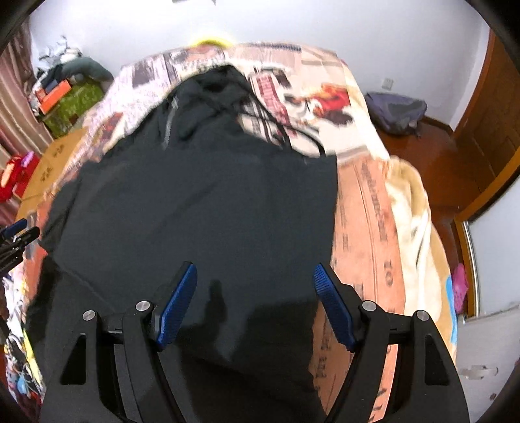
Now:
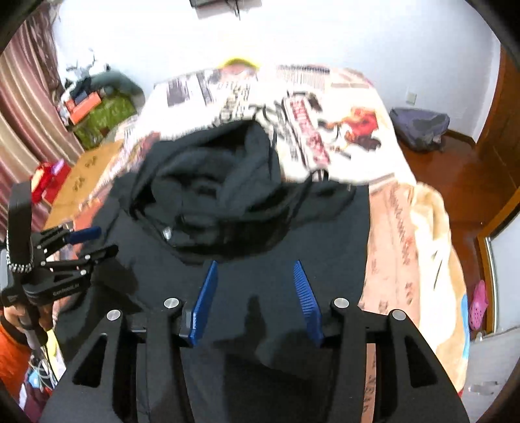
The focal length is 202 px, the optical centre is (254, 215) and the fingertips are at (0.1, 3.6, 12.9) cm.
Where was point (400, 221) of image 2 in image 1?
[374, 193]
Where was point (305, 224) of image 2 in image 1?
[268, 198]
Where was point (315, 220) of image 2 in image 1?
[278, 193]
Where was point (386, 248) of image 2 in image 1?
[359, 222]
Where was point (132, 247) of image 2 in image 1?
[93, 233]
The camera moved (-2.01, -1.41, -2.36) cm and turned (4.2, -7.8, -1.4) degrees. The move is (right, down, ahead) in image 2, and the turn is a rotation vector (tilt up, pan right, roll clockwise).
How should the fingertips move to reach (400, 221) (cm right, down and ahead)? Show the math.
Same point in image 1: (374, 193)
Lens distortion: too large to triangulate
Depth ≈ 20.0 cm
Right of the camera ≈ 18.0 cm
Down from the camera ≈ 0.7 cm
Offset = (right, down, depth) − fingertips = (18.0, 0.7, 20.0) − (0.1, 3.6, 12.9) = (17.9, -2.9, 7.1) cm
Would the fingertips close on that exact spot? no
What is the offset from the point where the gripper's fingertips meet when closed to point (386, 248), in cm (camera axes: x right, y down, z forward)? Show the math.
Same point in image 1: (359, 222)
Lens distortion: too large to triangulate
Depth ≈ 18.5 cm
Right of the camera ≈ 14.5 cm
Down from the camera ≈ 3.6 cm
Offset = (right, down, depth) − fingertips = (14.5, 3.6, 18.5) − (0.1, 3.6, 12.9) = (14.4, 0.0, 5.6) cm
Would the fingertips close on that exact spot? no
